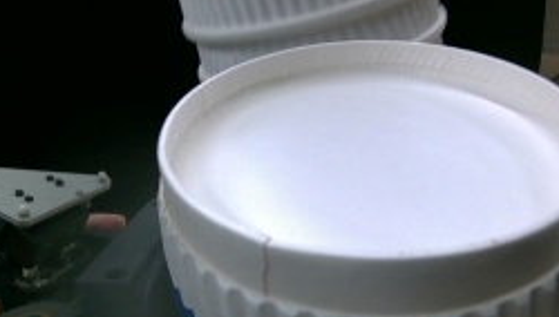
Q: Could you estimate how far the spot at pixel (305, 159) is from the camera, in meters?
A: about 0.072 m
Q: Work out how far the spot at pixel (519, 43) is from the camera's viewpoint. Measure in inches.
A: about 48.3 in
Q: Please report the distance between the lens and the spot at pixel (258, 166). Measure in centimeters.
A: about 7.2 cm
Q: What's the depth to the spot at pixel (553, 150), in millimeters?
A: about 68 mm
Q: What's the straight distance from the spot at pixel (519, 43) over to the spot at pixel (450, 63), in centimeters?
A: about 131.4 cm
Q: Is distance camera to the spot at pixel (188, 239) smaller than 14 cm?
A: yes
